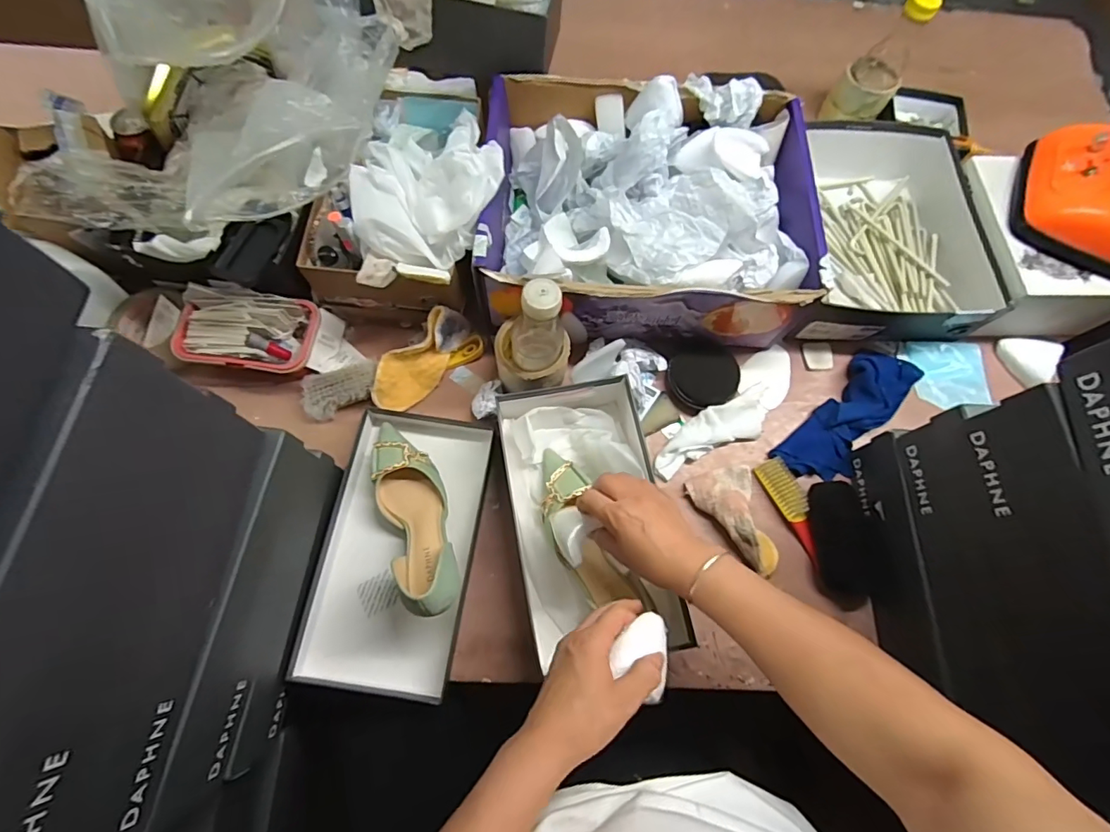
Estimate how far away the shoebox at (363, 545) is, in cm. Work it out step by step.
Edges: (421, 417), (365, 692)
Actual size ≈ 30.9 cm
Size in the image = sqrt((421 - 365)^2 + (692 - 417)^2) = 281 px
Focal length ≈ 500 px
Depth = focal length * actual size / size in the image = 500 * 30.9 / 281 = 55.0 cm
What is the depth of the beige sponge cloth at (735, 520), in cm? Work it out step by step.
Edges: (728, 466), (765, 578)
Actual size ≈ 14.2 cm
Size in the image = sqrt((765 - 728)^2 + (578 - 466)^2) = 118 px
Depth = focal length * actual size / size in the image = 500 * 14.2 / 118 = 60.2 cm
